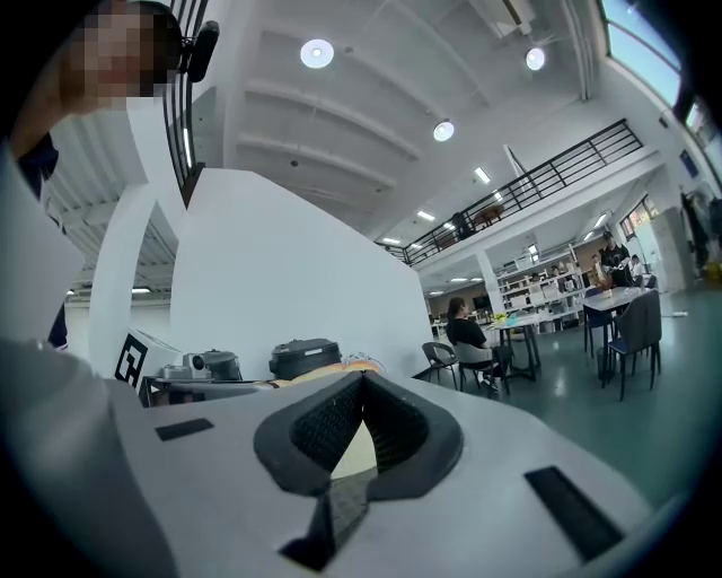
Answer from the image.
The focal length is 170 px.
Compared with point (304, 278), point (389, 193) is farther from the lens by 4.20 m.
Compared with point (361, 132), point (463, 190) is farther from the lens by 1.54 m.
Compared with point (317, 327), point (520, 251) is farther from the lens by 2.55 m.
